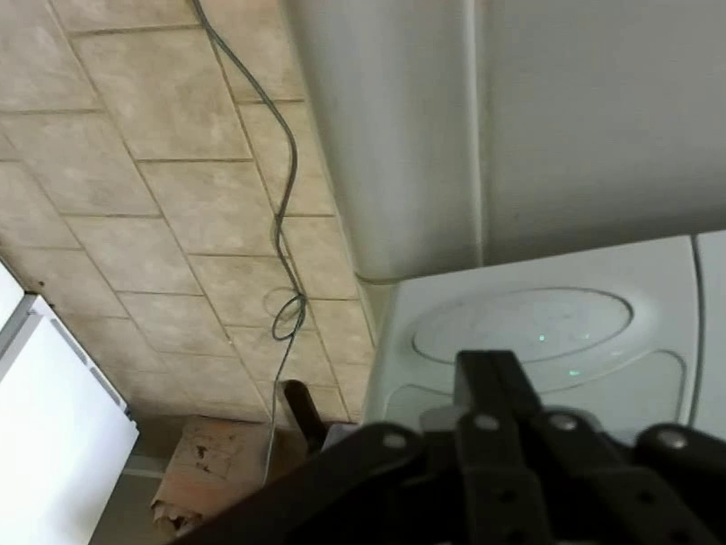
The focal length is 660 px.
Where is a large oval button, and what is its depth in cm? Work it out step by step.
Pixel: (546, 322)
Endpoints: (413, 342), (630, 311)
Span in pixels = √((630 - 413)² + (342 - 311)²) = 219 px
Real span ≈ 6.3 cm
Distance from the camera = focal length × real span / span in pixels = 660 × 6.3 / 219 = 19.0 cm
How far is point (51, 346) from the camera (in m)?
2.185
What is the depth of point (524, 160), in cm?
20.3
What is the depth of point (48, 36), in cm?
134.9
